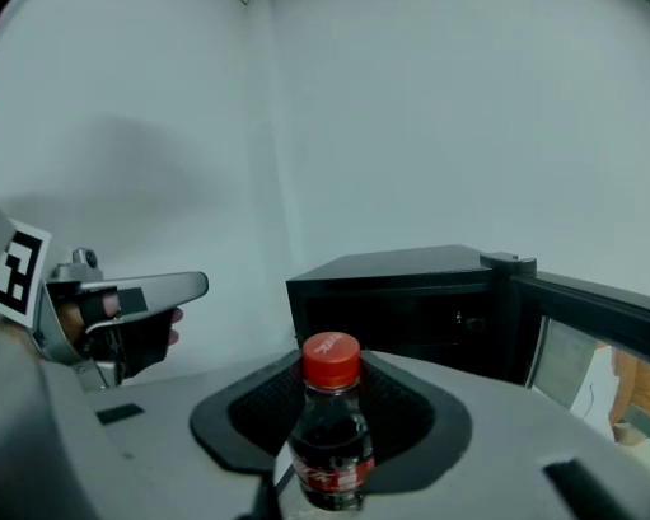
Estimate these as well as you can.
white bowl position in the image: Not found.
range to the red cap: 8.7 cm.
